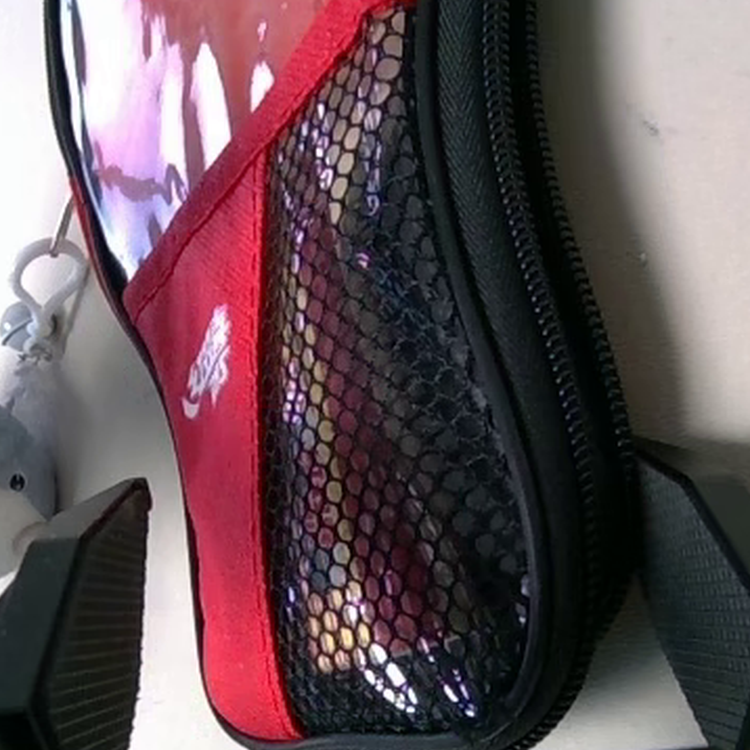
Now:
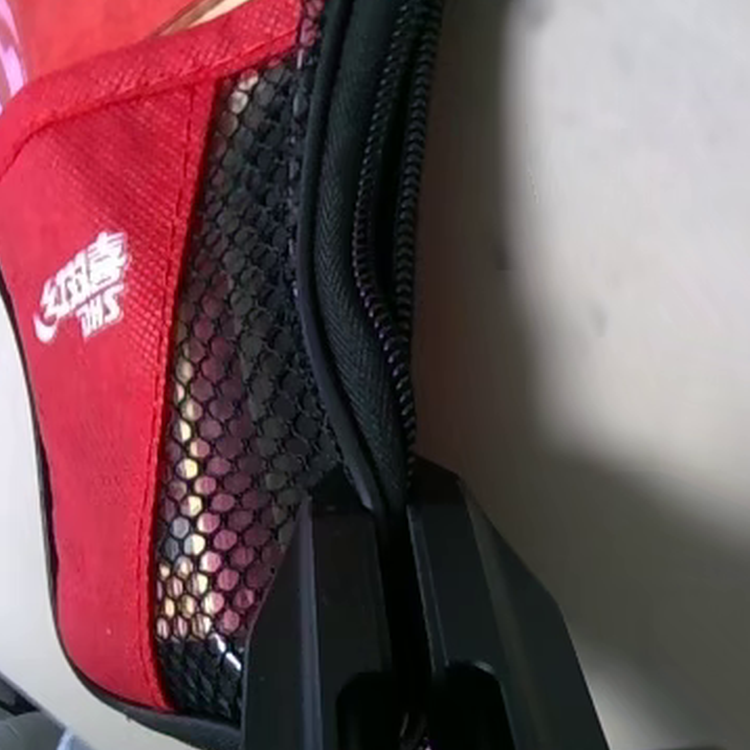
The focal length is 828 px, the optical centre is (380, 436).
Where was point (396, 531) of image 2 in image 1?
moved
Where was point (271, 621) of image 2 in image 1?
on the gripper
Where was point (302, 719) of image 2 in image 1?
on the gripper
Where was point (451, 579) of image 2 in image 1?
on the gripper
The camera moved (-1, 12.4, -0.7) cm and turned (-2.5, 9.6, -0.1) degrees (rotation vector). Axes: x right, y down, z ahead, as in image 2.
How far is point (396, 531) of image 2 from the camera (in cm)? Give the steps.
Match in image 1: it moved, so can't triangulate
Estimated depth ≈ 11.2 cm
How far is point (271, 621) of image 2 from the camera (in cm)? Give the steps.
Match in image 1: it moves with the camera, so can't triangulate
Estimated depth ≈ 9.5 cm
